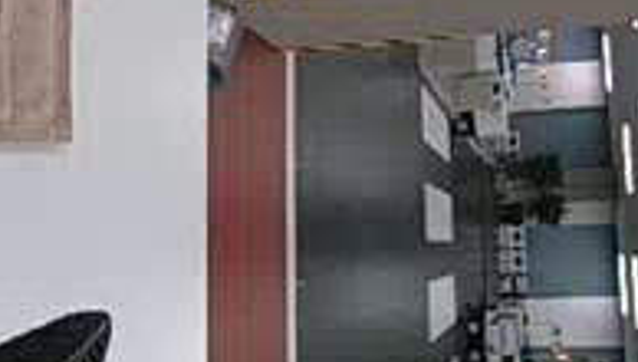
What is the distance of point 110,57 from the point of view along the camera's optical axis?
43.3 cm

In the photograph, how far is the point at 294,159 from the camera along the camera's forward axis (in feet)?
10.836

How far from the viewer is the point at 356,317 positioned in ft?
13.781

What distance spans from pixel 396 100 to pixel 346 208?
1.716 meters

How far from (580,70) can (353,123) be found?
5646mm

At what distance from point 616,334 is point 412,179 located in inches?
188.47

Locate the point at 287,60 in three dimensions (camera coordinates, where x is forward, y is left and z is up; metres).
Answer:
(3.212, 0.133, 0.541)

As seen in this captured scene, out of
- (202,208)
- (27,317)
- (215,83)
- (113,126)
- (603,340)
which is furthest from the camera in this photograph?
(603,340)

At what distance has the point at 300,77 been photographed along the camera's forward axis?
11.155 ft

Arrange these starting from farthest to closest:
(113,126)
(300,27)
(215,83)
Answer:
(300,27), (215,83), (113,126)

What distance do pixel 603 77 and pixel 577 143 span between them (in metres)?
1.142

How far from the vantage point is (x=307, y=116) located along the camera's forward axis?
3.493 metres

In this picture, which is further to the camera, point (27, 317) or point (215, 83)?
point (215, 83)

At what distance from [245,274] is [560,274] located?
760.9 cm

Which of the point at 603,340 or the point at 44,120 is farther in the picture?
the point at 603,340

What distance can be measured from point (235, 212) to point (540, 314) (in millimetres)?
7733

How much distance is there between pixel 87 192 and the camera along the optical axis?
0.410 m

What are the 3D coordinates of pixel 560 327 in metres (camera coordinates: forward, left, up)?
(9.342, -3.223, -1.945)

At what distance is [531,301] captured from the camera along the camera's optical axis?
947.5 cm

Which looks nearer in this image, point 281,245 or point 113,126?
point 113,126

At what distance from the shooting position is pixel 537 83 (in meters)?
9.042

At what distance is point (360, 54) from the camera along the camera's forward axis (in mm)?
4461

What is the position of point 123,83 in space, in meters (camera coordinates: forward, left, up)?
(0.445, 0.118, 0.060)
